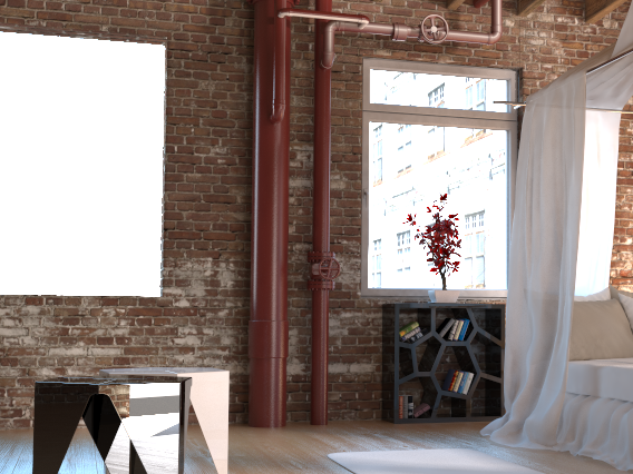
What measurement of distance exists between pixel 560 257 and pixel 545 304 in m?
0.29

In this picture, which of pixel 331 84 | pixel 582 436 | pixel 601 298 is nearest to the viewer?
pixel 582 436

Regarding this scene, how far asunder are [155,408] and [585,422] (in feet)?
8.49

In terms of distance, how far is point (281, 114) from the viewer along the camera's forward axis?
664 centimetres

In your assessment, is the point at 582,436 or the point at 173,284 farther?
the point at 173,284

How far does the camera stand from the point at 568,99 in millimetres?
5541

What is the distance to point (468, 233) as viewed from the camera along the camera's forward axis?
746 centimetres

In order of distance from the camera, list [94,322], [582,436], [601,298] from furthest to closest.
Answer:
[94,322] → [601,298] → [582,436]

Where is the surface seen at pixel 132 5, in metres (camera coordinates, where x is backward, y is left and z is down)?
(-6.93, 1.27, -1.60)

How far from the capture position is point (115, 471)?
4.07 m

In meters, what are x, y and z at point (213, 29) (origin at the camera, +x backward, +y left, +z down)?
(-7.04, 0.73, -1.46)

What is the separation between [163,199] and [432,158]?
2.04 metres

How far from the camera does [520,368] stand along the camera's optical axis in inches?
235

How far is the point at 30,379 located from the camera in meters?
6.57

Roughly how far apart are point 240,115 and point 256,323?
1502mm

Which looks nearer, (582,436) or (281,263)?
(582,436)

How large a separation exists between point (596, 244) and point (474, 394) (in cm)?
168

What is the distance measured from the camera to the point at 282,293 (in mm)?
6708

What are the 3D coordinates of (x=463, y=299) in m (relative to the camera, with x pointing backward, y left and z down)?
(-7.31, -1.10, 0.47)

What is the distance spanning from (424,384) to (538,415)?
1.76 m

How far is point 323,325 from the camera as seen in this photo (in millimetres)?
6796

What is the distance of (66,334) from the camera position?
6644mm

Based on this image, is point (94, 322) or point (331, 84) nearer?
point (94, 322)
